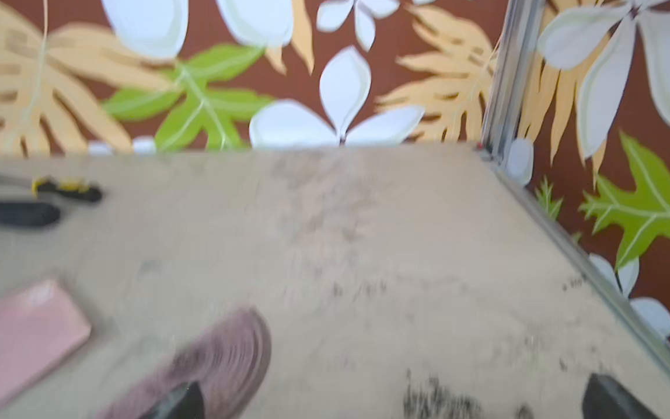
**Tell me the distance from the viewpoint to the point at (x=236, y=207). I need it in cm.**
Approx. 37.8 cm

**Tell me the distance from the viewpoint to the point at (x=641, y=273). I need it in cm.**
Approx. 32.9 cm

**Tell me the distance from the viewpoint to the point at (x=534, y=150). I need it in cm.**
Approx. 47.5 cm

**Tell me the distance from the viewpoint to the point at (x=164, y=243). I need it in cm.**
Approx. 33.8 cm

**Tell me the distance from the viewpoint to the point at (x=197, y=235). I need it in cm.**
Approx. 34.5 cm

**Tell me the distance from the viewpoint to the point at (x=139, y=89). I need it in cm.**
Approx. 47.9 cm

